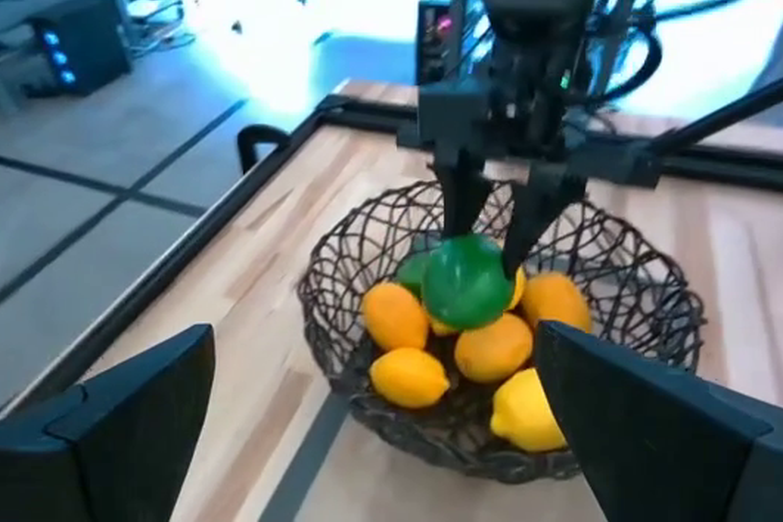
Is the lime more than 10 centimetres wide, edge to edge?
Answer:
no
